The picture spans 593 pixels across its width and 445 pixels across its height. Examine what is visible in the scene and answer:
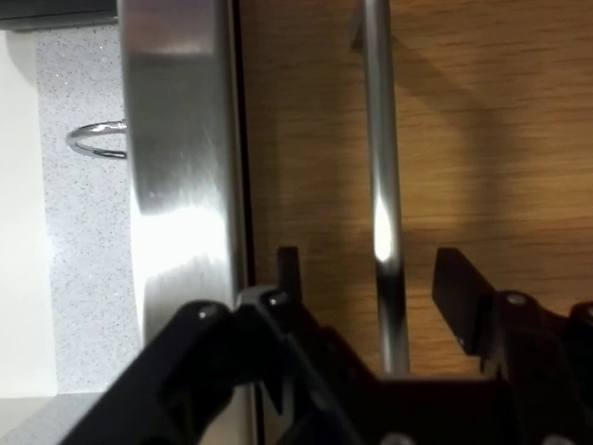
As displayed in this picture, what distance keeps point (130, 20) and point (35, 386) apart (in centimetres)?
100.8

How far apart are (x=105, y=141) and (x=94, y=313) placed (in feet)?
1.154

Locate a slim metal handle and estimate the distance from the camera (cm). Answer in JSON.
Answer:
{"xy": [382, 167], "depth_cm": 14.7}

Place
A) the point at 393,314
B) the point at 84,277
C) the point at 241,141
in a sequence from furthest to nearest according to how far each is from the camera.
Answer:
the point at 84,277, the point at 241,141, the point at 393,314

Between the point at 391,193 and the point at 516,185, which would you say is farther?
the point at 516,185

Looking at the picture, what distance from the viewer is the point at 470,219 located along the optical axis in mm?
177

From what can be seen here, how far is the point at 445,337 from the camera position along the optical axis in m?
0.178

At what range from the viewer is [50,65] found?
35.04 inches

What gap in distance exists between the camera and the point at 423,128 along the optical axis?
0.177 m

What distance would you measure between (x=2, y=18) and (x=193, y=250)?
0.898 m

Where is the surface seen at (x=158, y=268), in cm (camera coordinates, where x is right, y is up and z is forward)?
(-4.6, -1.5, 15.0)

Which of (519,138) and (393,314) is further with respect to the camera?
(519,138)

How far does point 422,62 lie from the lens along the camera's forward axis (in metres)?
0.177

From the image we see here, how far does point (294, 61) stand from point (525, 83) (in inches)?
3.52

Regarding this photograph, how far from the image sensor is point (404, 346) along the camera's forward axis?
0.470 feet

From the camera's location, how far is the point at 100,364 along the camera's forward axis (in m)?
0.926

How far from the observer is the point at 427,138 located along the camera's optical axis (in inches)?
6.97

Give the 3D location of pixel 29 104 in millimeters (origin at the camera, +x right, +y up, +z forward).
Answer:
(-535, 237, 893)
